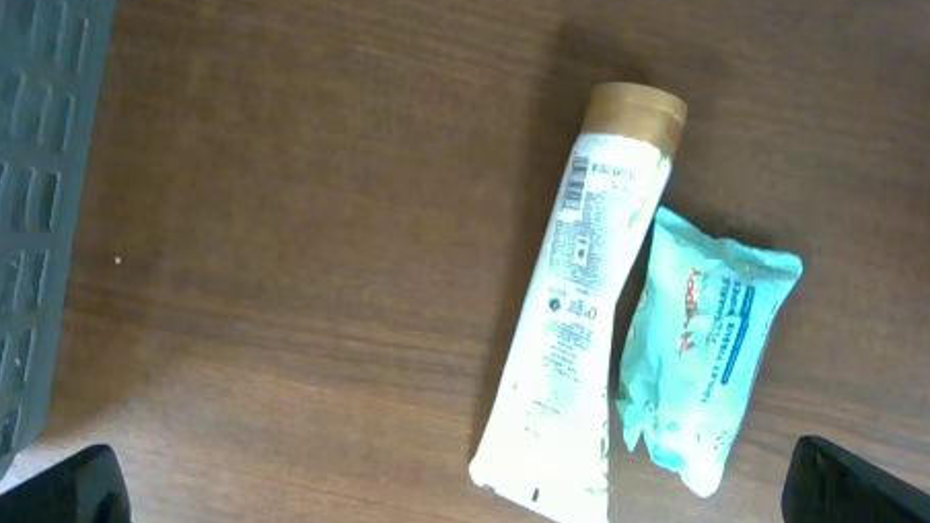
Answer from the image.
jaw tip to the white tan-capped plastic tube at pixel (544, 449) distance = 10 inches
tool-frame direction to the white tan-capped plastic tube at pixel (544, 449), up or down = down
